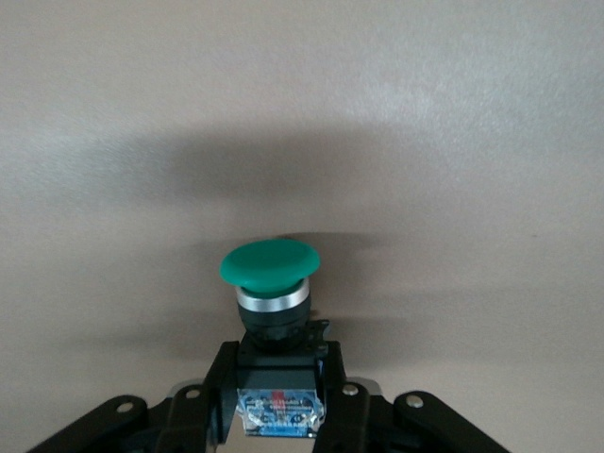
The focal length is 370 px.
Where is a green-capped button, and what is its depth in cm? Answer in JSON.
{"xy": [269, 266], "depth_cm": 13.7}
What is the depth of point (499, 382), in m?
0.170
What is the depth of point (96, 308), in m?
0.185
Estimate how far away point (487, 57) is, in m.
0.137
